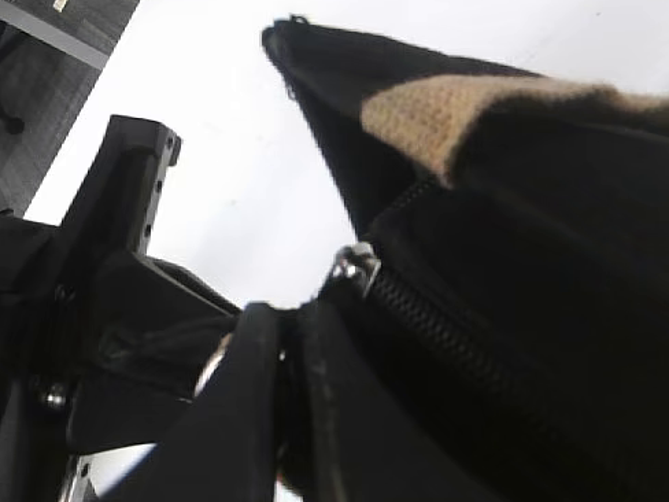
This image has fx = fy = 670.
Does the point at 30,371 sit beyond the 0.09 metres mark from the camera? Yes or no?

yes

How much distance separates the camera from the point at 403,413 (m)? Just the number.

0.086

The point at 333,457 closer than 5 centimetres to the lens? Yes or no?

no

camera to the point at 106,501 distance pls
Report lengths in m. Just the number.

0.065

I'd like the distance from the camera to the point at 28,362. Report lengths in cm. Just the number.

17.6

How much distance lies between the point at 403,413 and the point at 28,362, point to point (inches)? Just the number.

5.0

